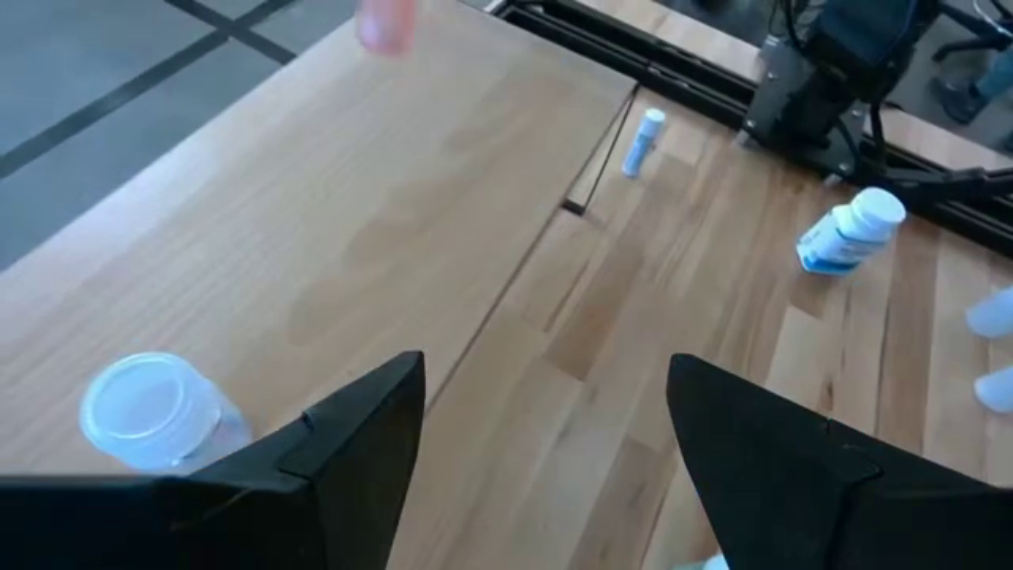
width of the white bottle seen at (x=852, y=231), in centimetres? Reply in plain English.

The span of the white bottle seen at (x=852, y=231) from edge to edge is 5.2 cm.

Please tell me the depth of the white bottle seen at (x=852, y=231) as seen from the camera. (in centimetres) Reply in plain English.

The distance between the lens and the white bottle seen at (x=852, y=231) is 44.1 cm.

